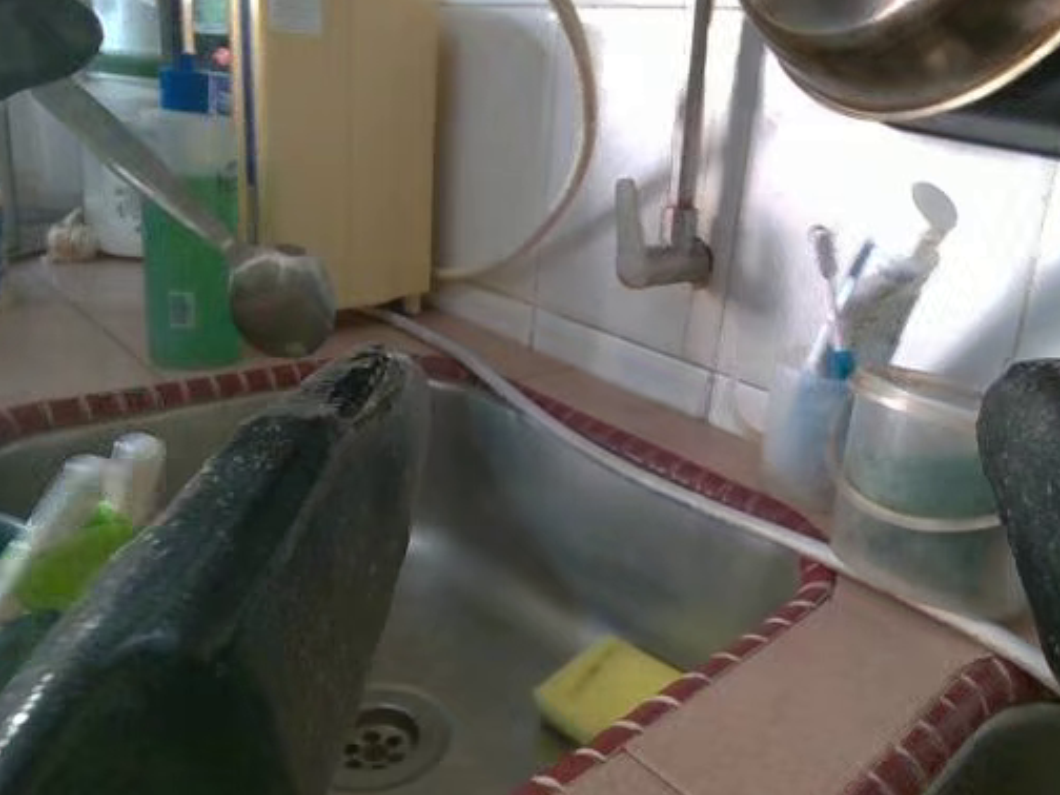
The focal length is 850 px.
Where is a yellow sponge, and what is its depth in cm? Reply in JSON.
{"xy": [610, 678], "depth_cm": 51.7}
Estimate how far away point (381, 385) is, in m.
0.088
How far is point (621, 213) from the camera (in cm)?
53.6
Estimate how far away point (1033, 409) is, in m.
0.086
